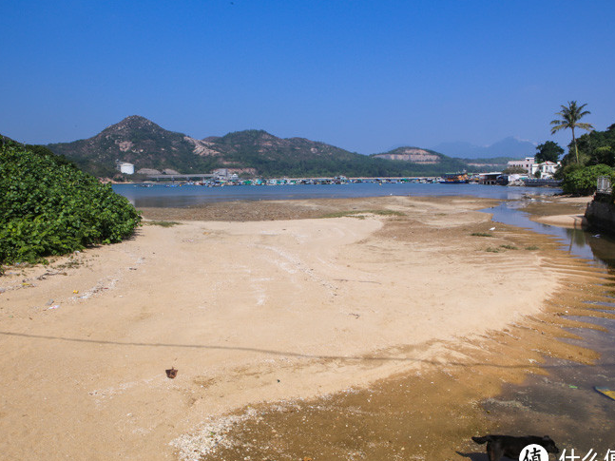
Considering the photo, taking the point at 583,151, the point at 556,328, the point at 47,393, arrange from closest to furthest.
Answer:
the point at 47,393 < the point at 556,328 < the point at 583,151

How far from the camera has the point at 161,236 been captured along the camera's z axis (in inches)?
631

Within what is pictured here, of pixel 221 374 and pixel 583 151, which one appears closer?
pixel 221 374

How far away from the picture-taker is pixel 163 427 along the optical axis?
4307mm

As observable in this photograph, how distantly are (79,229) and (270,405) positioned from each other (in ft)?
28.5

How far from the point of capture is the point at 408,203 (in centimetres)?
4670

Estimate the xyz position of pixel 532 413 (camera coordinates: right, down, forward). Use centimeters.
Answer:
(261, 212, 498)

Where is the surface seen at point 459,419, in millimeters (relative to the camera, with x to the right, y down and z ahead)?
(1695, 2110, 4789)

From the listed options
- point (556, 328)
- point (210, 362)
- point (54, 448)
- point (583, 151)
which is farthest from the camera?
point (583, 151)

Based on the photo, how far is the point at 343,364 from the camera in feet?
19.4

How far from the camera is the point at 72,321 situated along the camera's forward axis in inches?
261

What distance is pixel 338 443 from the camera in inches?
169

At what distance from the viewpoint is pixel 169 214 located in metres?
33.1

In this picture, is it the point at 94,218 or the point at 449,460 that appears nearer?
the point at 449,460

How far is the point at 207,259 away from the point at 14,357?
670 centimetres

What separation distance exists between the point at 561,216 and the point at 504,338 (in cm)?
2838

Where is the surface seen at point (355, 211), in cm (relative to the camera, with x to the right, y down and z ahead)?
(387, -154, 3495)

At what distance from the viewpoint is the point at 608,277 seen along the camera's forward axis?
12267 millimetres

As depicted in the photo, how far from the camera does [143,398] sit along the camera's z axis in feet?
15.6

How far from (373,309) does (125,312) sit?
14.6 feet

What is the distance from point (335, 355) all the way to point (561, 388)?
2.98 metres

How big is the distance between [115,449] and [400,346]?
4171mm

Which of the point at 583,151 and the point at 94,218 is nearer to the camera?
the point at 94,218
